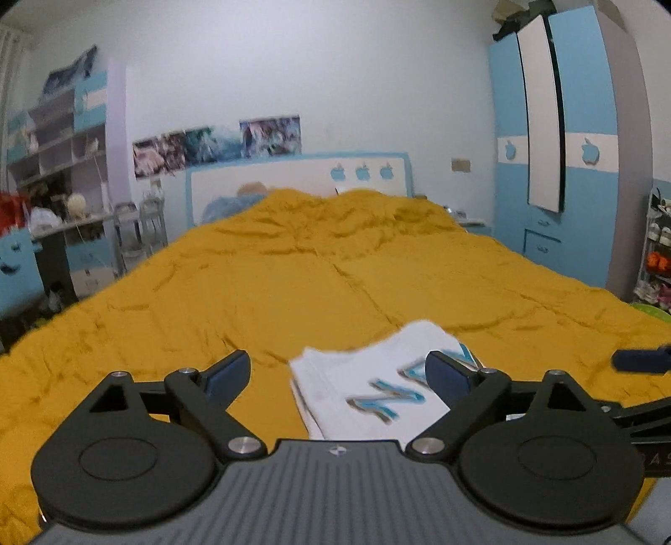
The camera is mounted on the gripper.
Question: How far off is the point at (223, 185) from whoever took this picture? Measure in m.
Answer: approx. 1.97 m

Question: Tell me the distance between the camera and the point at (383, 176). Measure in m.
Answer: approx. 2.08 m

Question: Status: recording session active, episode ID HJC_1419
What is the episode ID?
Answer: HJC_1419

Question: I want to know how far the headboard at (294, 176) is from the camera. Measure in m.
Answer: approx. 2.02 m

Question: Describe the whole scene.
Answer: This is a bedroom with a large bed under a mustard-yellow cover, and a folded white cloth with blue markings lies on it. A blue and white wardrobe stands on the right, a desk with shelves is on the left, and posters hang on the white wall. Black gripper jaws fill the bottom of the photo.

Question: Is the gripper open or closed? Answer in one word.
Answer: Open

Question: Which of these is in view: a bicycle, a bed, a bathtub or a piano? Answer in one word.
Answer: Bed

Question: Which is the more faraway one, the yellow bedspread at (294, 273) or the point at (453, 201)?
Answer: the point at (453, 201)

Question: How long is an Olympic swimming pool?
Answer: 50 metres

